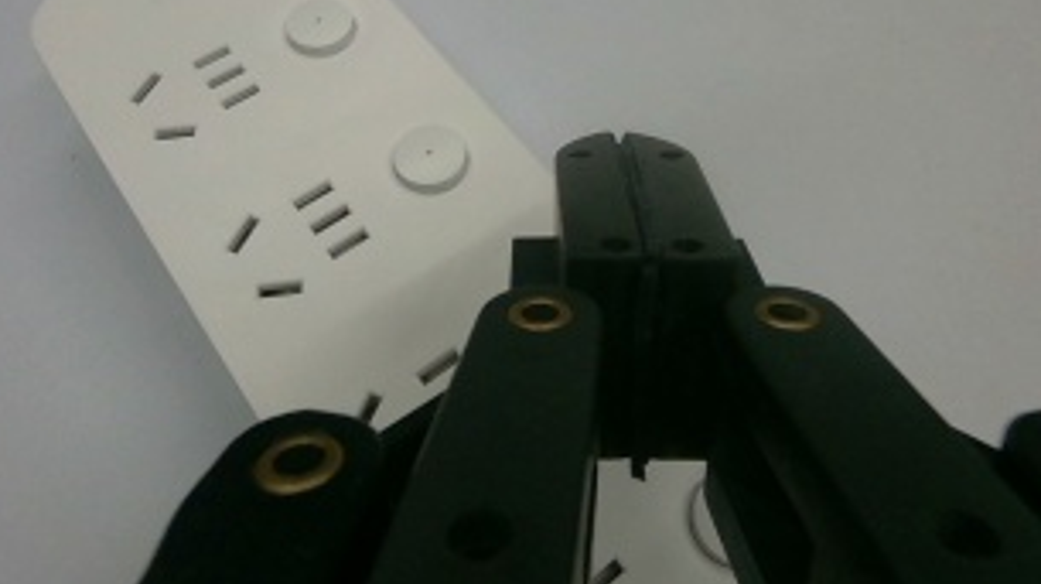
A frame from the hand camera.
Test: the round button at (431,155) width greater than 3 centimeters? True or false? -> false
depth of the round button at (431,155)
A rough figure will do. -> 14 centimeters
